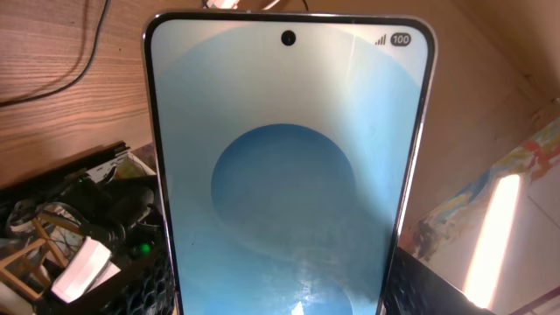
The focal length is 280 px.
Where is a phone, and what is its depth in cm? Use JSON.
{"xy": [289, 92], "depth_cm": 7.2}
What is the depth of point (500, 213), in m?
1.93
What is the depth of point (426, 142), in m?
0.87
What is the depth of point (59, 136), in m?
0.40
